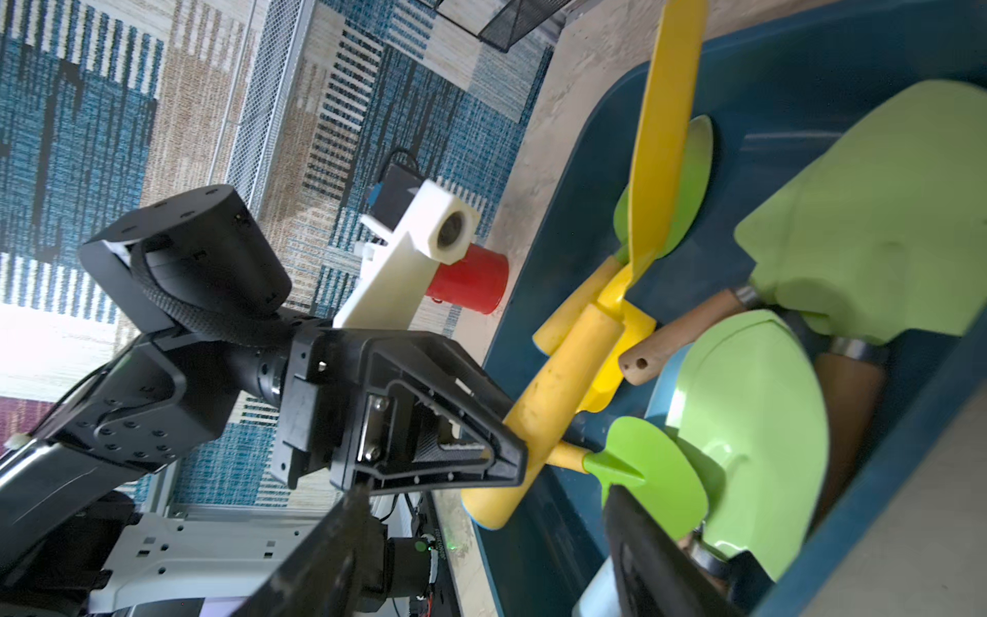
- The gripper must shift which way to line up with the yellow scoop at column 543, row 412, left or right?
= right
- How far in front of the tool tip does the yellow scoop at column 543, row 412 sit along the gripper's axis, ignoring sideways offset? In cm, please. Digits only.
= 5.0
